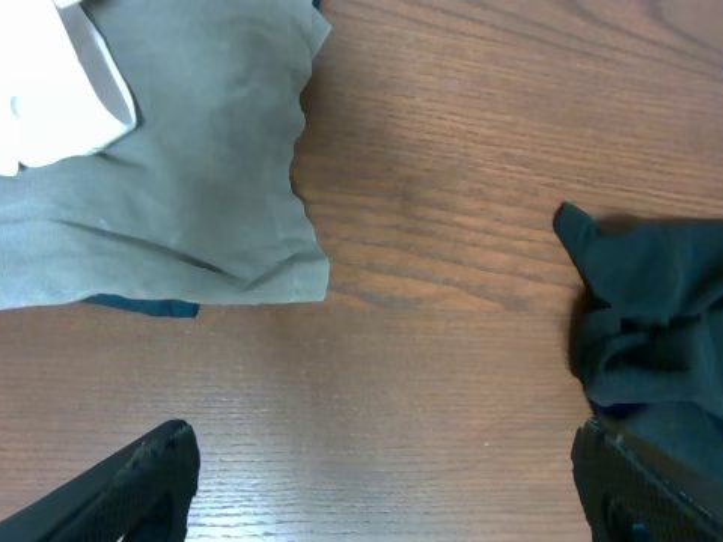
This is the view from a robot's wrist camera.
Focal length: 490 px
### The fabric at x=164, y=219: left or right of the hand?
left

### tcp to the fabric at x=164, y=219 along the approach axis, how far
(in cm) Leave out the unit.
12.3

